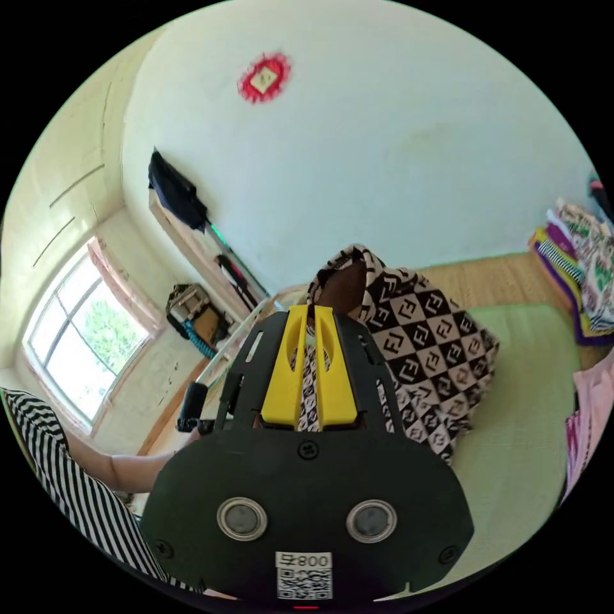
I need to know: is the surface at (351,350) over 16 cm from the camera?

No.

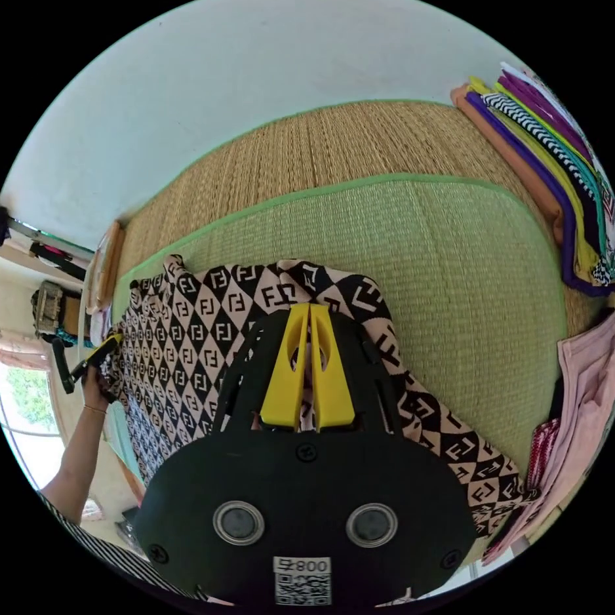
I need to know: is the surface at (175,275) over 40 cm from the camera?

No.

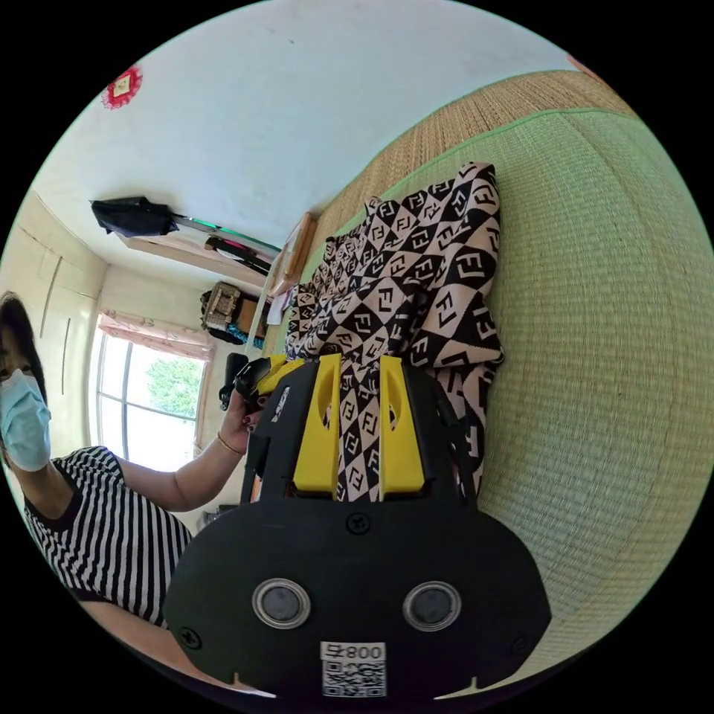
I need to know: is the surface at (213,425) over 500 cm from the camera?

No.

